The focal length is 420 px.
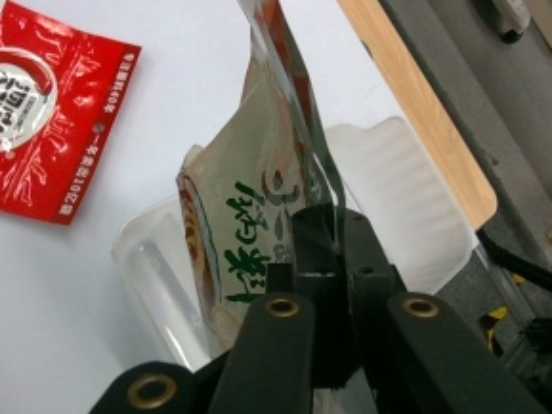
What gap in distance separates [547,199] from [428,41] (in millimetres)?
730

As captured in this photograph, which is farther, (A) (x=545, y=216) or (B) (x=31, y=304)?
(A) (x=545, y=216)

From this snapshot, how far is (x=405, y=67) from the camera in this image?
50.5 cm

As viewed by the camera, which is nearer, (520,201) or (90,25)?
(90,25)

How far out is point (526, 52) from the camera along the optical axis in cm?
172.5

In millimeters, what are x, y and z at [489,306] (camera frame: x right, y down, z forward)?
(677, 314, 1279)

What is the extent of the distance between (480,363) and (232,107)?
0.339 meters

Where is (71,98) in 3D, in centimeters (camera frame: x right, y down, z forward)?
(-15.0, -8.0, 31.1)

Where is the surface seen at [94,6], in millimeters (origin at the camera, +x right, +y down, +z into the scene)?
(-148, -164, 345)

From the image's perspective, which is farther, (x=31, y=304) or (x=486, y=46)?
(x=486, y=46)

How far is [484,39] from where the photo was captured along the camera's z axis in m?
1.627

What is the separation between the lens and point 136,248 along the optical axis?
0.297 meters

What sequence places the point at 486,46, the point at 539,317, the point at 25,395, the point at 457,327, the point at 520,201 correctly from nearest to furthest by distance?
the point at 457,327
the point at 25,395
the point at 539,317
the point at 520,201
the point at 486,46

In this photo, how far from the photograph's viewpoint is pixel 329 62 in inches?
16.95

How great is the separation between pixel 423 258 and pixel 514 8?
66.94 inches

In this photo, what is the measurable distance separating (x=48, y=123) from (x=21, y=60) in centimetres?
5.4

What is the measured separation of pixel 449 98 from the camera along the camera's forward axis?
4.735ft

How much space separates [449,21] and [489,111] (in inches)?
15.09

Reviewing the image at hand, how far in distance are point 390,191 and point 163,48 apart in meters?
0.231

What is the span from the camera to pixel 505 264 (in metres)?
1.274

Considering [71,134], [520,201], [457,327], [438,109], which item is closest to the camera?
[457,327]

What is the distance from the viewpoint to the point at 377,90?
17.55 inches

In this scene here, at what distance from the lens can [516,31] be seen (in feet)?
5.380
